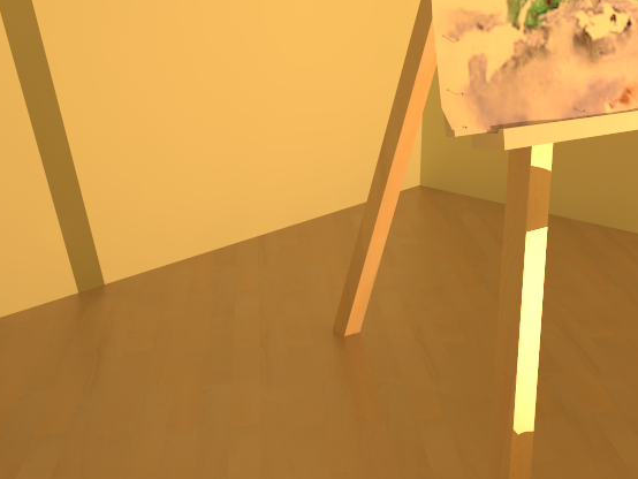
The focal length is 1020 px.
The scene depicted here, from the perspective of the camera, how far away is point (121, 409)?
2227 millimetres

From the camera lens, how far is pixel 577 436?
2092mm

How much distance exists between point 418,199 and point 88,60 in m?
1.48

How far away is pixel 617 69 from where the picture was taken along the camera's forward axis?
159 centimetres

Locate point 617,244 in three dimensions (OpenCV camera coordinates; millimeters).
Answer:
(991, 17, 3318)

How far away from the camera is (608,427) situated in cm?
213

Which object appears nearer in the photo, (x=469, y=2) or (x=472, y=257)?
(x=469, y=2)

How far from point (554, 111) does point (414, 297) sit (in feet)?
4.57

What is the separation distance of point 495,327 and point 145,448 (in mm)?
1010

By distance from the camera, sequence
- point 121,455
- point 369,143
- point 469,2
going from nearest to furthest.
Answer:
point 469,2 < point 121,455 < point 369,143

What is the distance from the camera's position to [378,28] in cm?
363

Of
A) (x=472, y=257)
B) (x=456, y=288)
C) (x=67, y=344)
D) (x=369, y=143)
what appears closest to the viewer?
(x=67, y=344)

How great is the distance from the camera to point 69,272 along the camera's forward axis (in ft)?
9.35

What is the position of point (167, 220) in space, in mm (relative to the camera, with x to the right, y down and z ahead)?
(-444, -56, 3075)

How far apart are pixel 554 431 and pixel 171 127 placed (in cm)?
148

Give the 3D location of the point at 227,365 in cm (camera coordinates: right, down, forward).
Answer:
(-21, 30, 243)

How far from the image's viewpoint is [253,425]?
2.15 meters

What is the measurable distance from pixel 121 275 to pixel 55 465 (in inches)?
40.8

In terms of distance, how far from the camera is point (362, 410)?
221 cm

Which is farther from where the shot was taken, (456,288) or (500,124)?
(456,288)

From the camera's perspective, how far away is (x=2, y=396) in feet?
7.51

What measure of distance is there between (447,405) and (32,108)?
50.9 inches

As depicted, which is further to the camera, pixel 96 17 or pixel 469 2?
pixel 96 17
